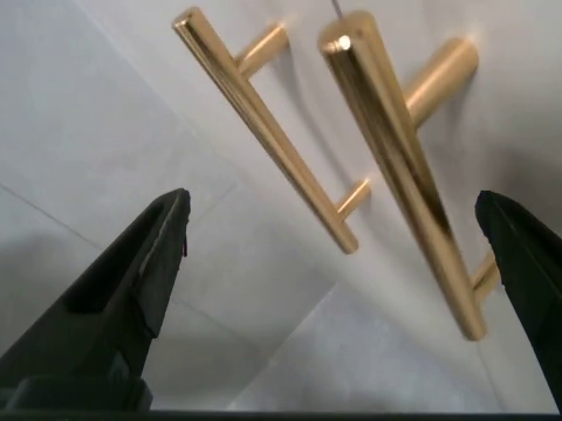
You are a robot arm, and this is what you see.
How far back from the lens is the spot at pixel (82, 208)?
I'd estimate 51.4 centimetres.
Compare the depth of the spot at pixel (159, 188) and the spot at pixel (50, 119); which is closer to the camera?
I'd say the spot at pixel (50, 119).
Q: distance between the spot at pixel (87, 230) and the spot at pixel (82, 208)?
Around 3.2 centimetres.
